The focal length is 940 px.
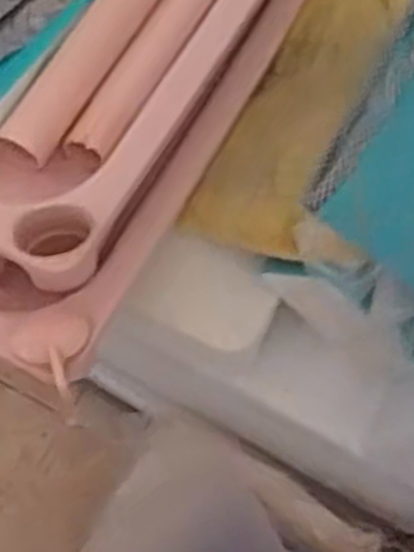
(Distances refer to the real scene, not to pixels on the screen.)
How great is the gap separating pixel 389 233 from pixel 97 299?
15.4 centimetres

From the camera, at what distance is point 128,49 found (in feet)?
1.47

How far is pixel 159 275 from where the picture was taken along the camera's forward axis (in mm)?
488

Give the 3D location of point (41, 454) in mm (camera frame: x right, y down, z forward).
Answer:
(-156, 168, 882)

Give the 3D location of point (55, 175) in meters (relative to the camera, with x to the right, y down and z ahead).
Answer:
(-0.073, -0.048, 0.452)

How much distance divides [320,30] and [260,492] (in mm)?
363

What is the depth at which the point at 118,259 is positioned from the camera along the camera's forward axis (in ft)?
1.49

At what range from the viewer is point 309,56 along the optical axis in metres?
0.49

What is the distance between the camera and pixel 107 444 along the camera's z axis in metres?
0.87

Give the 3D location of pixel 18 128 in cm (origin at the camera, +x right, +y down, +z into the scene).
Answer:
(-8.6, -6.8, 42.9)

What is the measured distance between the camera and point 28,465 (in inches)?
34.60

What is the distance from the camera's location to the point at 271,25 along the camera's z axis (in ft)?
1.62

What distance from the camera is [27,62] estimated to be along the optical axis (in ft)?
1.47

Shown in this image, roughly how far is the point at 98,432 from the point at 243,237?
480mm

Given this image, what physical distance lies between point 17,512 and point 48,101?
1.751ft

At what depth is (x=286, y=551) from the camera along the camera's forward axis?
2.267ft
